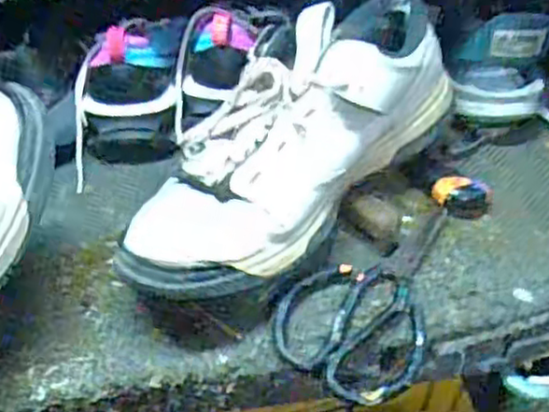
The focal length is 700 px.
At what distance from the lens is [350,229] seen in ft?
1.705

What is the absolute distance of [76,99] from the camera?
1.911ft

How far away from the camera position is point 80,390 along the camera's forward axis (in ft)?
1.490

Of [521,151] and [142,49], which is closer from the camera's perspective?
[142,49]

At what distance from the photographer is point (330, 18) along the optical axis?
19.79 inches

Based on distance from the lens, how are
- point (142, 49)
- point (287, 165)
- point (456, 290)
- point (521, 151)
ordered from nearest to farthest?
point (287, 165) < point (456, 290) < point (142, 49) < point (521, 151)

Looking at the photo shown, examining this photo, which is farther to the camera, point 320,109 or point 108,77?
point 108,77

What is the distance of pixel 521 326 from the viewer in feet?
1.644

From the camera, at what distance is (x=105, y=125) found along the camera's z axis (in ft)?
1.961

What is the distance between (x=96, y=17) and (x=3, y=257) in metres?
0.220

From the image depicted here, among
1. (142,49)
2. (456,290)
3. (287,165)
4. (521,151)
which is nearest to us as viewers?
(287,165)

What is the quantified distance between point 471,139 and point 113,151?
31.1 cm

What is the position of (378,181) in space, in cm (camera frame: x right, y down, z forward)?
(8.0, -1.9, 53.7)

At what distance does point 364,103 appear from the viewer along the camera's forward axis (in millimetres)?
465

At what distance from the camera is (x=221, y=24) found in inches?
22.15

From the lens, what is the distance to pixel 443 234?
54.3cm

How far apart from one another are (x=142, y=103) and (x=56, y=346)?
22.0cm

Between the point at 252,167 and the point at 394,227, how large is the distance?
0.435 feet

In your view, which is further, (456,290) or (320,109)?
(456,290)

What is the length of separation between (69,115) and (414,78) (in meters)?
0.282

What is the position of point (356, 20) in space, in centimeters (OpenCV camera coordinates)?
(6.4, -14.6, 55.3)

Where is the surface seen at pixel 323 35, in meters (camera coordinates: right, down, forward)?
(0.035, -0.122, 0.502)

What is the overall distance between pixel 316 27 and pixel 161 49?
0.460ft
